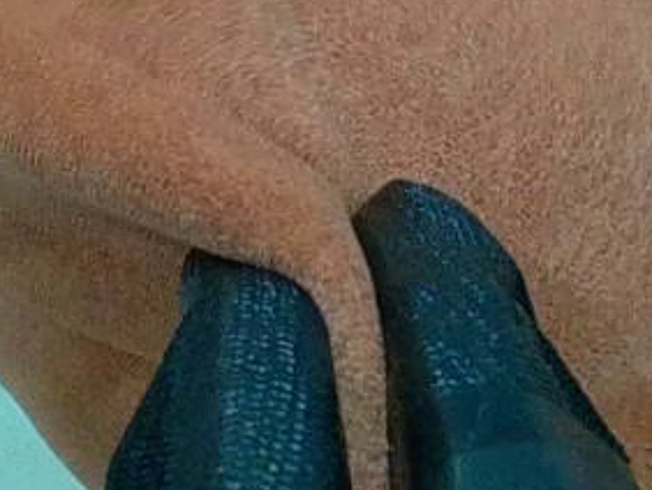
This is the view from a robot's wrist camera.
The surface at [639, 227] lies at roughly 10.4 cm from the camera.
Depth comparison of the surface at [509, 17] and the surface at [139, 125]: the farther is the surface at [509, 17].
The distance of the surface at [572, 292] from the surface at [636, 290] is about 0.7 cm.
